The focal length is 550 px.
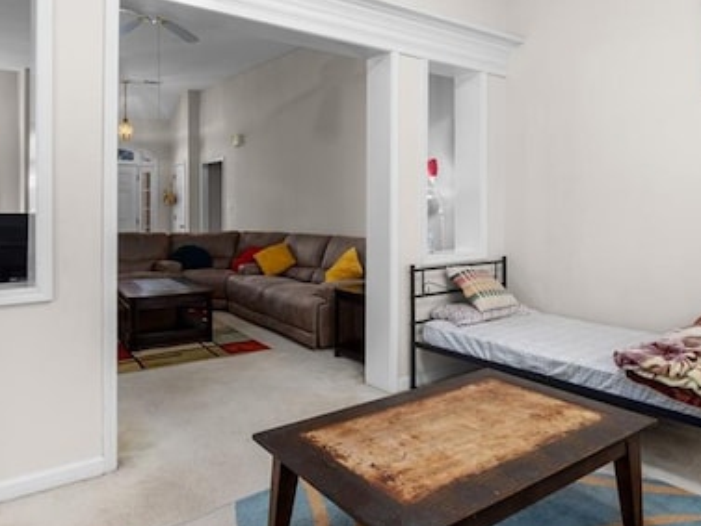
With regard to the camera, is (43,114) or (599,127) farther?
(599,127)

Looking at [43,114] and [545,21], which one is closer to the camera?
[43,114]

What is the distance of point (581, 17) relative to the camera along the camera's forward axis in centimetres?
367

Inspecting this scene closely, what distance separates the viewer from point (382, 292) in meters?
3.76

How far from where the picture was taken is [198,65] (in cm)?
776

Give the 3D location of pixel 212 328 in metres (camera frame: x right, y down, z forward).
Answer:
(-1.39, 0.64, 5.59)

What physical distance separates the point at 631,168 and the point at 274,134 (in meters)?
4.95

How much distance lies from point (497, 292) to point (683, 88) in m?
1.69

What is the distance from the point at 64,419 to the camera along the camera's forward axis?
2.53 meters

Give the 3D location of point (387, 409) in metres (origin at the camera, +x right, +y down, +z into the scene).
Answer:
(0.14, 0.54, 2.05)

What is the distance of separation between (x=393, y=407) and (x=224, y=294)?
16.0ft

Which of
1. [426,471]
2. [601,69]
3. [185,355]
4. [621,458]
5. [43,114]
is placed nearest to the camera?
[426,471]

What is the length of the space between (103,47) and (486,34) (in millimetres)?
2627

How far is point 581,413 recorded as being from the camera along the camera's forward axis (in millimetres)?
1999

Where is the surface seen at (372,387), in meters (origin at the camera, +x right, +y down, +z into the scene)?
(0.16, 0.86, 3.87)

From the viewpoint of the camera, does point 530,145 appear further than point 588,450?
Yes

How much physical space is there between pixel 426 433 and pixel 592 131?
2.71 m

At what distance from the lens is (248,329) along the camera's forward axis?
562 cm

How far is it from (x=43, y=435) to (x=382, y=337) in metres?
2.07

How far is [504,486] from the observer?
59.4 inches

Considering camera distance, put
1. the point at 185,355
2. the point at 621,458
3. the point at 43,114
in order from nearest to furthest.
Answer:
the point at 621,458
the point at 43,114
the point at 185,355

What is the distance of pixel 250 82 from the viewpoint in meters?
7.91

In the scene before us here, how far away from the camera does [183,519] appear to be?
2261mm
